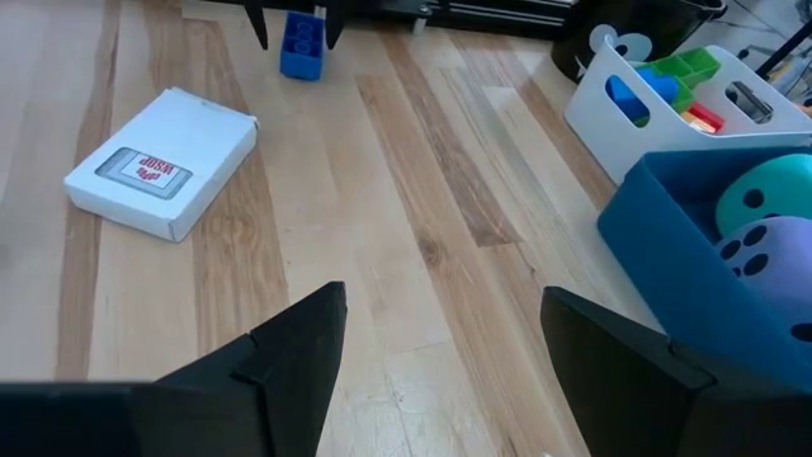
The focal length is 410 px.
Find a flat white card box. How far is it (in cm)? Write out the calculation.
Position in the image: (163, 163)
Endpoints: (122, 128), (212, 197)
Apparent size = √((212 - 122)² + (197 - 128)²) = 113 px
True size ≈ 6.7 cm
Depth = focal length × true size / apparent size = 410 × 6.7 / 113 = 24.3 cm
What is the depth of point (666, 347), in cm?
7.1
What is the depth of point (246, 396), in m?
0.055
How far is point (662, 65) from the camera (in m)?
0.425
